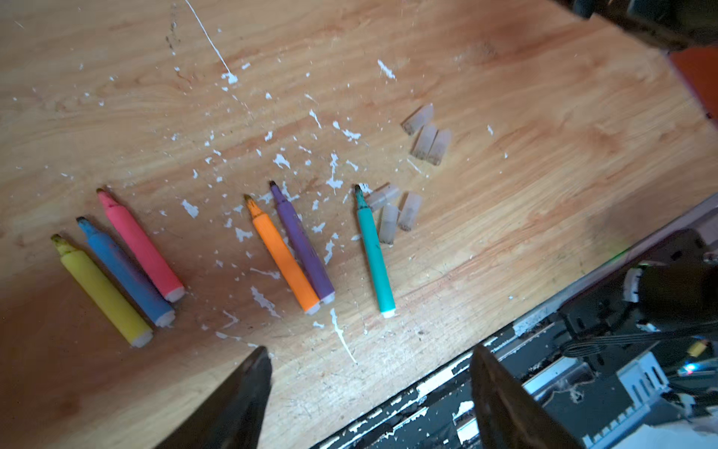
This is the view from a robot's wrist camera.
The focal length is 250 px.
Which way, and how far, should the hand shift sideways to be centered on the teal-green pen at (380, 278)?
Right by 1.7 cm.
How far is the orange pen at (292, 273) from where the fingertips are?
About 15.0 cm.
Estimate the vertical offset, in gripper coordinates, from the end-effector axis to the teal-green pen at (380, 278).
Down by 6.9 cm.
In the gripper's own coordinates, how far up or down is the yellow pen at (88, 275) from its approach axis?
Down by 5.1 cm.
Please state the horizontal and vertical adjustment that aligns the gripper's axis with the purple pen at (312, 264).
Left by 4.6 cm, then down by 5.4 cm.
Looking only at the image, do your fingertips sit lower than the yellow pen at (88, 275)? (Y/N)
Y.
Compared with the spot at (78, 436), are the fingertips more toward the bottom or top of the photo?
Top.
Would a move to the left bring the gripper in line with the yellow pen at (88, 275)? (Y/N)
Y.
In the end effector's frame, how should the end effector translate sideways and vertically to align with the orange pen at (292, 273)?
Left by 6.3 cm, then down by 5.9 cm.
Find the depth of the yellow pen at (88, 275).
About 21.5 cm.
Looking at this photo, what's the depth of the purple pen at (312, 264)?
About 23.4 cm.
